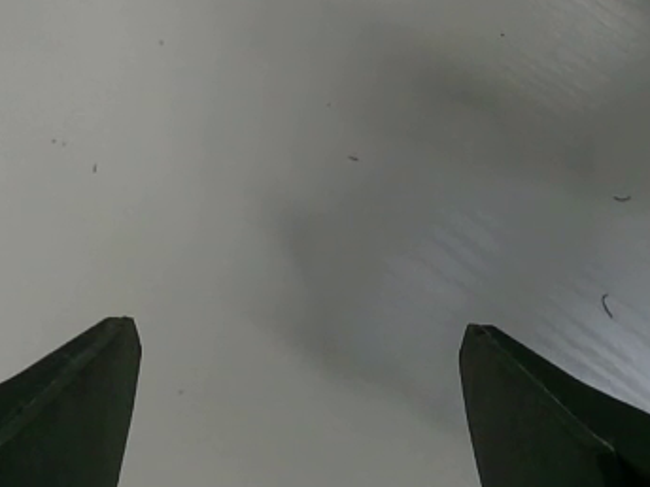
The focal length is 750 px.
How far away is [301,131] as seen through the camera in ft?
0.672

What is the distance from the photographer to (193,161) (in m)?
0.223

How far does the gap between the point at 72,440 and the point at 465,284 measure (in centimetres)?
11.9

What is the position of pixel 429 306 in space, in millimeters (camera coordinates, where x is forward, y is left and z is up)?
(205, -29, -17)

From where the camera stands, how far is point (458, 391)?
210 mm

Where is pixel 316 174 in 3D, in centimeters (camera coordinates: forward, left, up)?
(20.7, 0.3, 1.9)

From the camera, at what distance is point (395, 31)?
18.5 cm

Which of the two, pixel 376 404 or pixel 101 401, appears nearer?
pixel 101 401

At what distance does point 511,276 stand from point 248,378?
3.72 inches

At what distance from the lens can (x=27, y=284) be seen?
27.3 cm

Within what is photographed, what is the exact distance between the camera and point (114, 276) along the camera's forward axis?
0.253 metres

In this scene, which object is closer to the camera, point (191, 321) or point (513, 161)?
point (513, 161)

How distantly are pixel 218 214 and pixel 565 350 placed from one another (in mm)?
106

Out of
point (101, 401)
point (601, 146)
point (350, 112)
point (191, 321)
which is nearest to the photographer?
point (101, 401)

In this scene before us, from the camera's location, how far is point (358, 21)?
0.188 meters

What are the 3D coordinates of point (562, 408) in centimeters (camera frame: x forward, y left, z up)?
(9.8, -3.1, -2.2)

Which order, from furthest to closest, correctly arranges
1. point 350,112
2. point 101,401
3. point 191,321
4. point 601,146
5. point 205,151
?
point 191,321 > point 205,151 > point 350,112 > point 601,146 > point 101,401

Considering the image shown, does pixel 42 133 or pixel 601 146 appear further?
pixel 42 133

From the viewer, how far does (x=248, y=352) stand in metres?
0.238

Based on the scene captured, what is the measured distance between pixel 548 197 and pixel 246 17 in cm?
9.3

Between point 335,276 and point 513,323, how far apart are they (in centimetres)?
5.1

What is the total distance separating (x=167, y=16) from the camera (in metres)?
0.211

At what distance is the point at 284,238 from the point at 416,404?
0.062 meters
